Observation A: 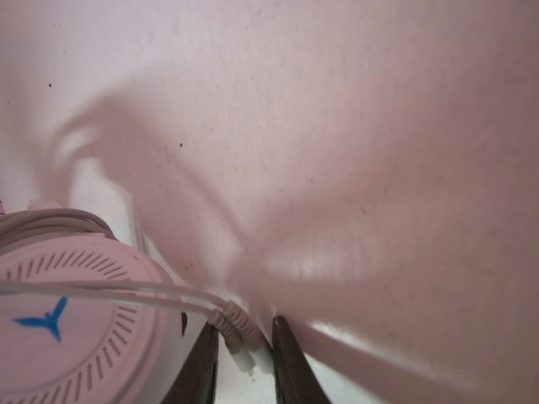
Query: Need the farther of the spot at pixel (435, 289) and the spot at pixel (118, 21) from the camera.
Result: The spot at pixel (118, 21)
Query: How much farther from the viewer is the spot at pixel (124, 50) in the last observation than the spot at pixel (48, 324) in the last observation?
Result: 2.9 centimeters
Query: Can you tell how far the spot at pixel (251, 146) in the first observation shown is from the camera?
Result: 8.2 centimeters
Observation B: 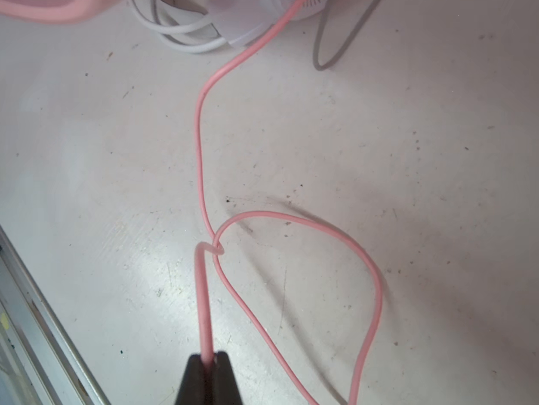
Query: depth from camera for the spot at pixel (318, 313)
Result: 22.7 centimeters
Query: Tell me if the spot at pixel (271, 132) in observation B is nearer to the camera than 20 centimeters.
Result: No
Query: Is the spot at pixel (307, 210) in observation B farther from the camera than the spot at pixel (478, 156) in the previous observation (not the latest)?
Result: Yes
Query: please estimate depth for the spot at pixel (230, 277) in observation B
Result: 24.1 centimeters
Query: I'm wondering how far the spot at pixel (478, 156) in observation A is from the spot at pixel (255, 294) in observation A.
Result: 8.5 centimeters
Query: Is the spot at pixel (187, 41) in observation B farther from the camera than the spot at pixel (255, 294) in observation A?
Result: Yes
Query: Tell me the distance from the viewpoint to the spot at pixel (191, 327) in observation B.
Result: 23.9 centimeters
